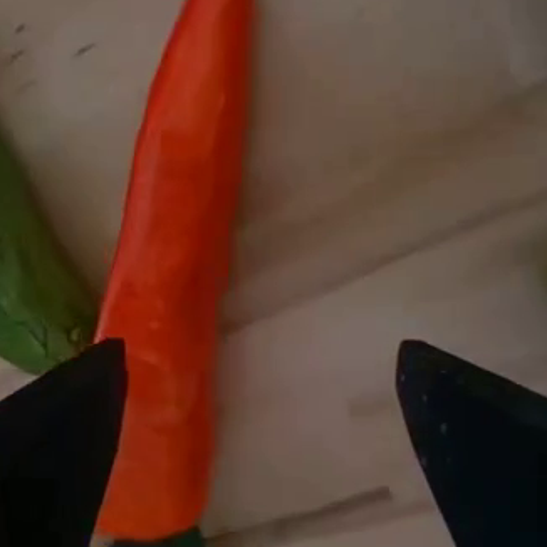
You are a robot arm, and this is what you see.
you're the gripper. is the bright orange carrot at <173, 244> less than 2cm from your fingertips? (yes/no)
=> no
